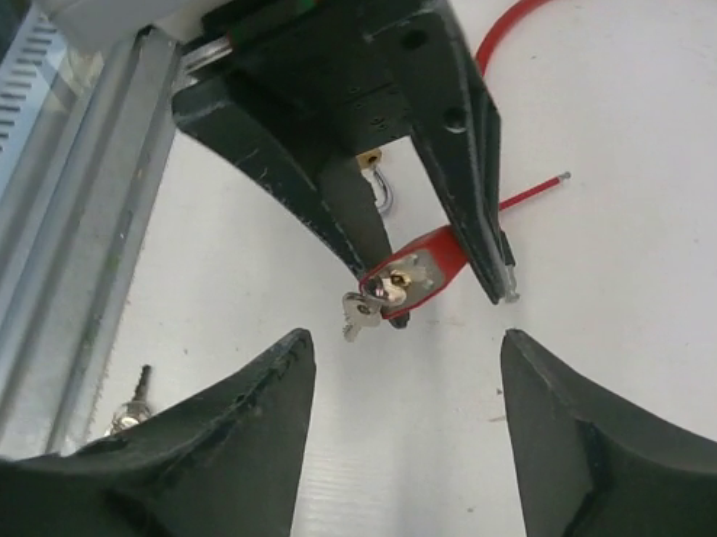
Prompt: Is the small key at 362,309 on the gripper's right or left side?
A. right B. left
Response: B

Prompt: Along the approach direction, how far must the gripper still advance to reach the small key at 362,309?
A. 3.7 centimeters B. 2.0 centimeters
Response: A

